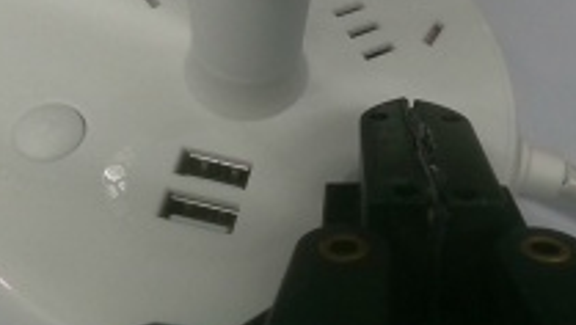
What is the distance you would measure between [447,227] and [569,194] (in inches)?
2.66

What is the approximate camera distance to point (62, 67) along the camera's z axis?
12.0cm

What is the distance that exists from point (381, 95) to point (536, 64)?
7.2cm

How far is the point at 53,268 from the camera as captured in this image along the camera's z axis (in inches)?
4.06

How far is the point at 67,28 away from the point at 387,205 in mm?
81

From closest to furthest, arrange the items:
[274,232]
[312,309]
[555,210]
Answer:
[312,309], [274,232], [555,210]

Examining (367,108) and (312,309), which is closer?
(312,309)

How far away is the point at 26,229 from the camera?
4.16 inches

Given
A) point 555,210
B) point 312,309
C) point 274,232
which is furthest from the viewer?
point 555,210

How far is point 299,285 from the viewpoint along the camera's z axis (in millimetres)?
67

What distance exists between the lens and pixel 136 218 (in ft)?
0.353

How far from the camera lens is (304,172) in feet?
0.371

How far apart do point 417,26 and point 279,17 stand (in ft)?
0.152

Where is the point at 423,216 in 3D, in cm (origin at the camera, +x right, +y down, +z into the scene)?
(1.7, 0.7, 7.6)

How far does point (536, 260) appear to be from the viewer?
0.224 ft

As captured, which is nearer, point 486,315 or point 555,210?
point 486,315

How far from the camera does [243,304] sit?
0.102 metres

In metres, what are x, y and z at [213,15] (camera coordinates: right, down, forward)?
(-0.012, -0.024, 0.098)

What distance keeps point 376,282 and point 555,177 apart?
7.8 centimetres

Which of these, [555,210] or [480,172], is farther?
[555,210]

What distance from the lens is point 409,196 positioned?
7.8 cm

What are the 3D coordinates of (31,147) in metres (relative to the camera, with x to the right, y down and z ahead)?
(-0.045, -0.003, 0.112)

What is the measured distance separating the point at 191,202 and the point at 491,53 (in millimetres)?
73
